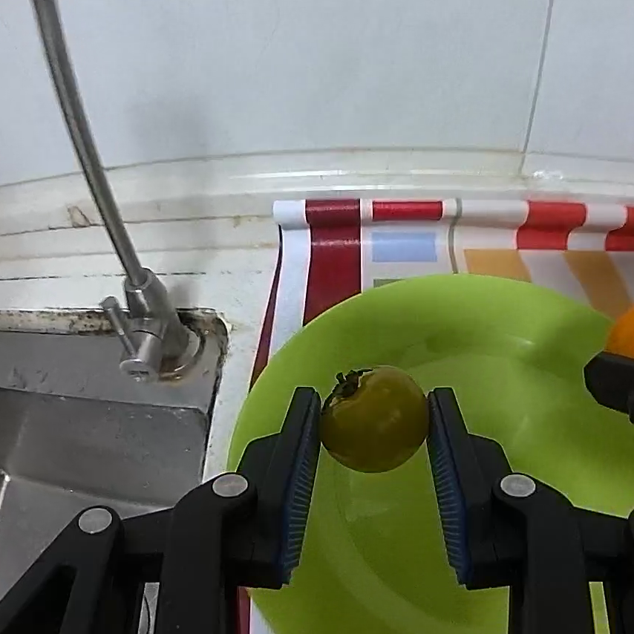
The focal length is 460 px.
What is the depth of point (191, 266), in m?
0.28
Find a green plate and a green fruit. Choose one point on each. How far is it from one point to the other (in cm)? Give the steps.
Green plate: at (591, 455), depth ~ 18.3 cm
Green fruit: at (373, 428), depth ~ 10.4 cm
Difference across the image ~ 11.0 cm
Depth difference = 18.3 - 10.4 = 7.9 cm
Straight-line distance = sqrt(difference across the image**2 + depth difference**2) = sqrt(11.0**2 + 7.9**2) = 13.5 cm
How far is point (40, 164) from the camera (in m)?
0.25
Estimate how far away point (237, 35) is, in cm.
21.0
